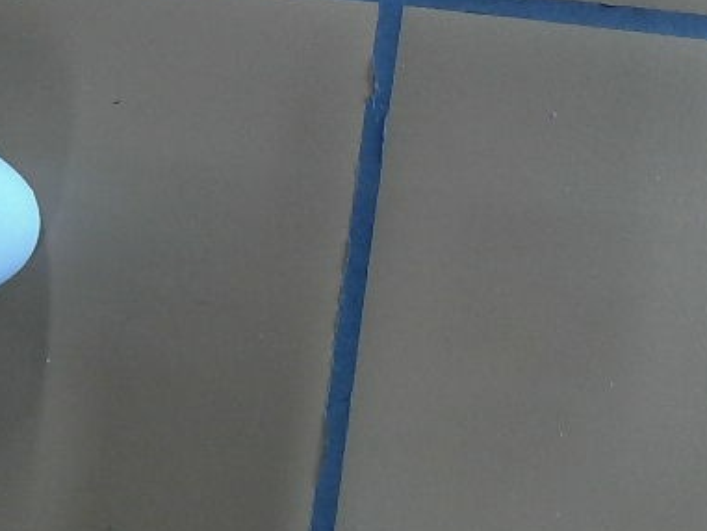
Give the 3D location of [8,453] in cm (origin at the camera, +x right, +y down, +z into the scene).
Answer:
(-14.4, 7.8, 36.9)

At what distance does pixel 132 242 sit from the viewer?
363 mm

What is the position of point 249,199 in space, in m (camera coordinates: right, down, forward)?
(-0.043, -0.028, 0.359)

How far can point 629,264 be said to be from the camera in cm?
35.0

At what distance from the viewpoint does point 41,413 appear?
0.368 metres

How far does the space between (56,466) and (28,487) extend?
0.015 metres

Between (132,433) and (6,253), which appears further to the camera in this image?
(132,433)

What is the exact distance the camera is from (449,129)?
35.3 centimetres

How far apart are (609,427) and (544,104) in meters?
0.135

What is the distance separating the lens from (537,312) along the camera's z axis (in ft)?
1.157

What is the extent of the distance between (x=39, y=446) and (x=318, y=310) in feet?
0.425

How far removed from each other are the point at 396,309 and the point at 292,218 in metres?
0.057

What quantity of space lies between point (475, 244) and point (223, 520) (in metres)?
0.155

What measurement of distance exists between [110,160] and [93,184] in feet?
0.041

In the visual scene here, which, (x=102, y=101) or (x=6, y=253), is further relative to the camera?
(x=102, y=101)

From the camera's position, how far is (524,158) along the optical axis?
35.1cm

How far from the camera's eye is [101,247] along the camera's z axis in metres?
0.364

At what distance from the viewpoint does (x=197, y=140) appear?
14.17 inches

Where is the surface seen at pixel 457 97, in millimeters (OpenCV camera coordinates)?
(43, -70, 352)

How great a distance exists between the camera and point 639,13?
346 millimetres

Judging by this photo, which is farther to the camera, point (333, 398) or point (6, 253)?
point (333, 398)
